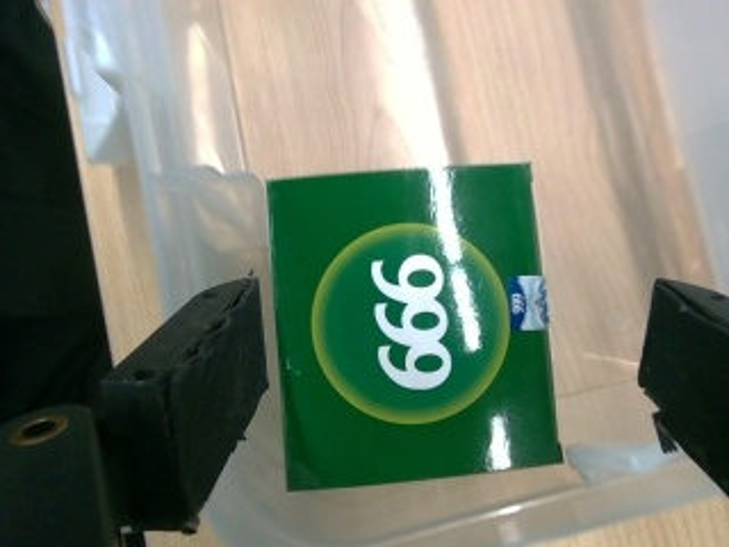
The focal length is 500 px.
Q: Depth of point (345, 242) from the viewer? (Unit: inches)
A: 4.5 in
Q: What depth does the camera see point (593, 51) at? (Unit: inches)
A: 9.0 in
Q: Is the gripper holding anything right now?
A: No, its fingers are open and it doesn't appear to be holding anything.
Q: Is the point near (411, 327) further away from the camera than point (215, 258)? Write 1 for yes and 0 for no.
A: 0
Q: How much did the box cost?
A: Can't tell from the photo.
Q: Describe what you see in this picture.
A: A shiny green box marked 999 lies in a clear plastic bin on a light wood-look surface, with black gripper fingers on either side of the view.
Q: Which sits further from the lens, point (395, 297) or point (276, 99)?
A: Point (276, 99)
